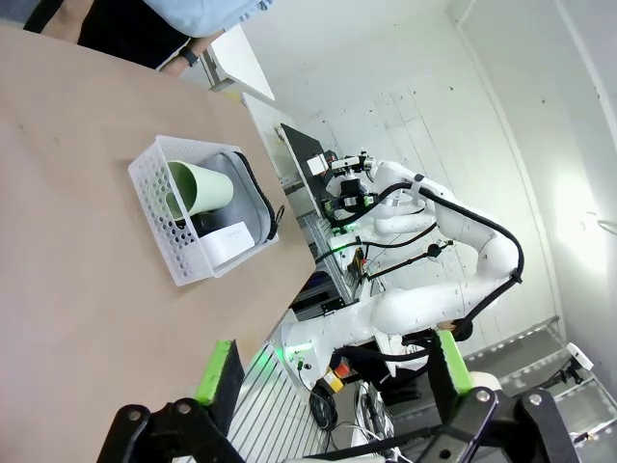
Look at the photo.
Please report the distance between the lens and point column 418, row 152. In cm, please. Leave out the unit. 322.2
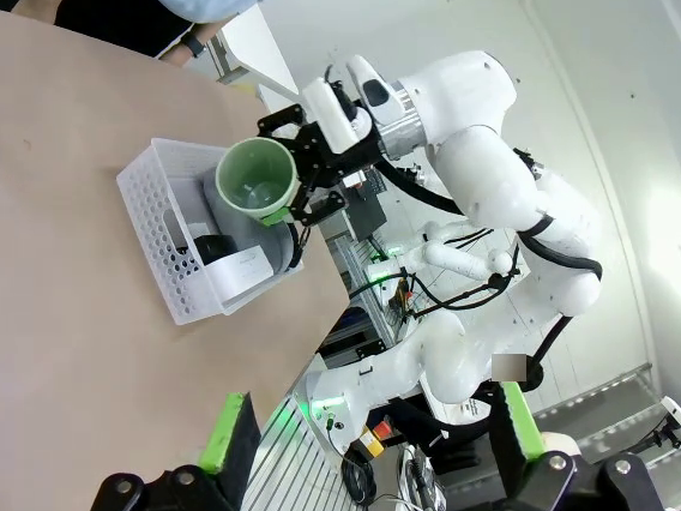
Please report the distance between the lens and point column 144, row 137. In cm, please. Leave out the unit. 54.9
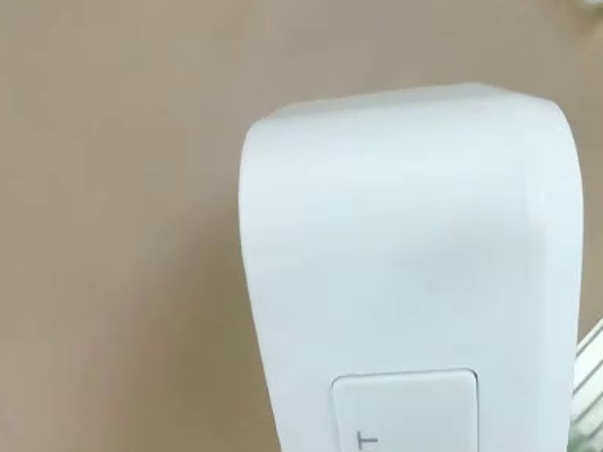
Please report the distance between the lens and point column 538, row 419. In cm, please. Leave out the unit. 7.8
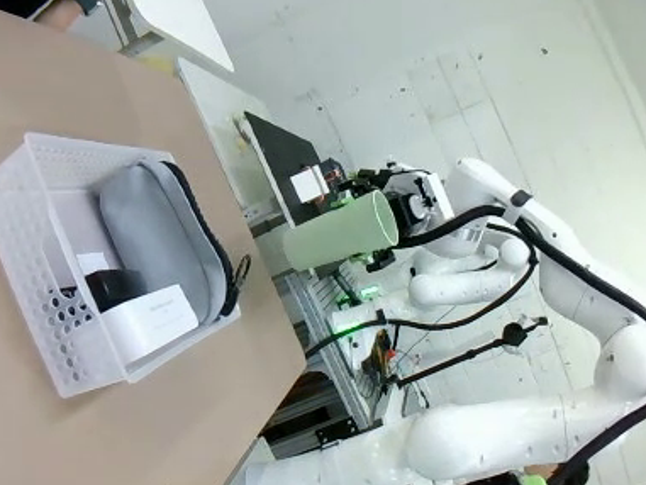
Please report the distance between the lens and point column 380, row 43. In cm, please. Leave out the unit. 340.5
